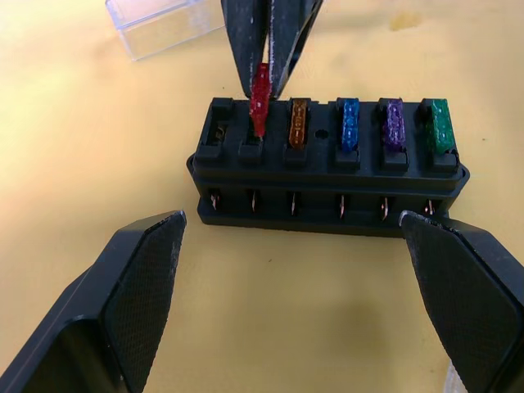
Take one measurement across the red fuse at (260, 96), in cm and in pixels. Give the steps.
Real span ≈ 2.5 cm
Endpoints: (255, 135), (265, 62)
Apparent span = √((265 - 255)² + (135 - 62)²) = 74 px
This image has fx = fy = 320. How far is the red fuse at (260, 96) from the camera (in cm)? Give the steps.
Distance from the camera = focal length × real span / apparent span = 320 × 2.5 / 74 = 10.8 cm
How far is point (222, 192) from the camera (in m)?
0.122
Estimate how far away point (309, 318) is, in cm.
11.0
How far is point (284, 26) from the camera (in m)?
0.089
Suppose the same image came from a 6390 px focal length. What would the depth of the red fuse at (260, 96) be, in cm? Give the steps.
Distance from the camera = focal length × real span / apparent span = 6390 × 2.5 / 74 = 215.9 cm
